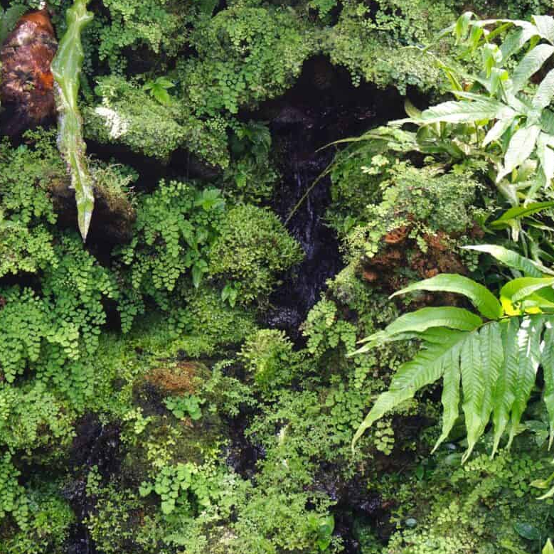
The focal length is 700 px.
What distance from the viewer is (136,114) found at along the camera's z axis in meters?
4.69

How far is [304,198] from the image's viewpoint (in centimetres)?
549

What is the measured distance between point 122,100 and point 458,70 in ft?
7.19

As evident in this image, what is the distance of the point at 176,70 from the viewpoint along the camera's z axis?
16.9 feet

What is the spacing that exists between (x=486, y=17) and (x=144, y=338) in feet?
12.0

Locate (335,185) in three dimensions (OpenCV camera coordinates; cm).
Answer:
(43, -68, 525)

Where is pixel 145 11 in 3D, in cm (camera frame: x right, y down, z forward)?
(-91, -184, 480)

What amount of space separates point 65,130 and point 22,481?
2.25 m

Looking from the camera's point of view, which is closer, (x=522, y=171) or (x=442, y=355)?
(x=442, y=355)

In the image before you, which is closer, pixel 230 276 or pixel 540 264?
pixel 540 264

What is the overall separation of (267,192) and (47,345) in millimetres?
2020

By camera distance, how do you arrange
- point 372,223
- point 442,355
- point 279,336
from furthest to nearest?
point 279,336, point 372,223, point 442,355

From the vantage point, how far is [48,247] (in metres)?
4.27

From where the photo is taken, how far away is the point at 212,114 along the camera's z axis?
508 centimetres

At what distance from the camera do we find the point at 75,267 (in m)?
4.46

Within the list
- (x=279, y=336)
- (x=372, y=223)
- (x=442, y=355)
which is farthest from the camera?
(x=279, y=336)

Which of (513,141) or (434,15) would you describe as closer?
(513,141)

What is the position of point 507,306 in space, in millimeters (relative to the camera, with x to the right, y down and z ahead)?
(1092, 138, 3394)

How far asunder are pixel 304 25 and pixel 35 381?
3.17 meters

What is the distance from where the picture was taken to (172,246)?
15.6 feet

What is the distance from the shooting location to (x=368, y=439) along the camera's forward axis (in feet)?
14.1

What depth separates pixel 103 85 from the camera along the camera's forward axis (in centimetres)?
466

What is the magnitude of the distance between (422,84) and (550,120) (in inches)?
58.4
